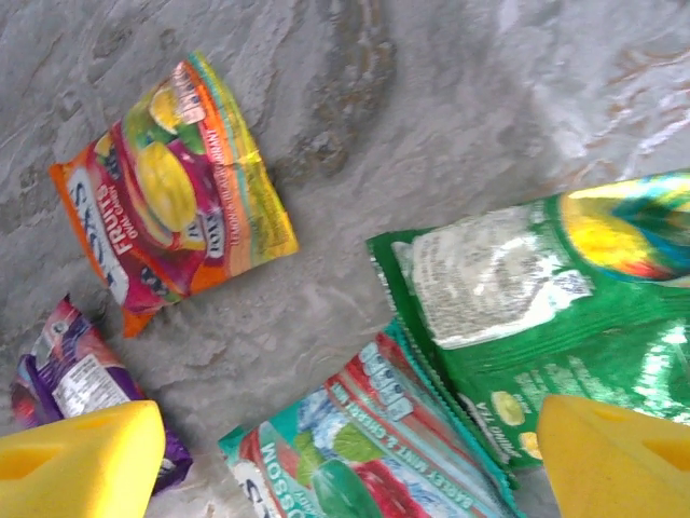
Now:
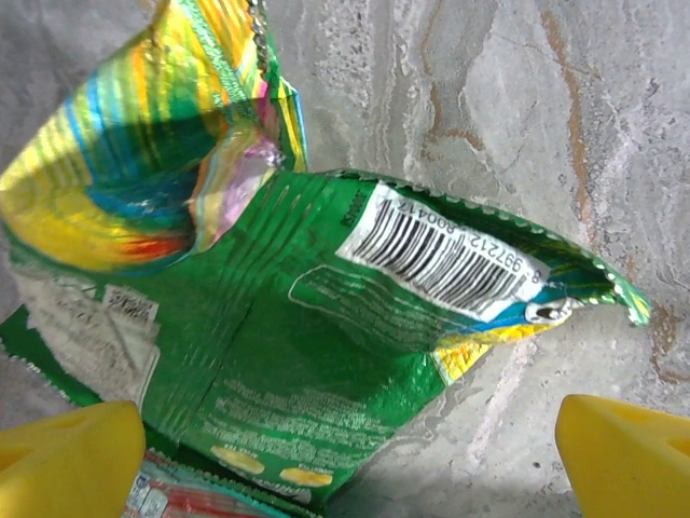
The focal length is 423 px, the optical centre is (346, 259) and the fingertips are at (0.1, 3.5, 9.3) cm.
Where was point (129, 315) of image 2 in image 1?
[562, 291]
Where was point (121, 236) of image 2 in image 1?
[636, 256]
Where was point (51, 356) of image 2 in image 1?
[398, 267]
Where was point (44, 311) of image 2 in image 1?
[499, 259]
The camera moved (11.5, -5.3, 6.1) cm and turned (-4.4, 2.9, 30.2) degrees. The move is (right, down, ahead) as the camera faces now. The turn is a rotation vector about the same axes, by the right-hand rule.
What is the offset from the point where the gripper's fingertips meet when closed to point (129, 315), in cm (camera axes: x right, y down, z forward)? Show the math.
Match in image 1: (562, 291)
Lens distortion: small
Without the rotation = (562, 291) rotated by (4.4, -2.9, -30.2) degrees = (517, 154)
Disparity in x = 517 - 129 = 388 px
Pixels from centre = 517 - 346 = 171 px
Depth = (focal length · move right - pixels from centre · move ahead) / disparity = (423 · 11.5 - 171 · 6.1) / 388 = (4864.5 - 1043.1) / 388 = 3821.4 / 388 = 9.8 cm
Right of the camera = (x - centre x) · depth / focal length = (129 - 346) · 9.8 / 423 = -5.0 cm
Down from the camera = (y - centre y) · depth / focal length = (315 - 259) · 9.8 / 423 = 1.3 cm
From the fingertips = (right, down, depth) - fingertips = (-5.0, 1.3, 9.8) - (0.1, 3.5, 9.3) = (-5.1, -2.2, 0.5) cm
Is that point where the fingertips would close? no
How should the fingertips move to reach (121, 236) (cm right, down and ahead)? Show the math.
Match in image 1: (636, 256)
Lens distortion: small
Without the rotation = (636, 256) rotated by (4.4, -2.9, -30.2) degrees = (563, 87)
Disparity in x = 563 - 121 = 442 px
Pixels from centre = 563 - 346 = 217 px
Depth = (focal length · move right - pixels from centre · move ahead) / disparity = (423 · 11.5 - 217 · 6.1) / 442 = (4864.5 - 1323.7) / 442 = 3540.8 / 442 = 8.0 cm
Right of the camera = (x - centre x) · depth / focal length = (121 - 346) · 8.0 / 423 = -4.3 cm
Down from the camera = (y - centre y) · depth / focal length = (236 - 259) · 8.0 / 423 = -0.4 cm
From the fingertips = (right, down, depth) - fingertips = (-4.3, -0.4, 8.0) - (0.1, 3.5, 9.3) = (-4.4, -3.9, -1.3) cm
Is that point where the fingertips would close? no
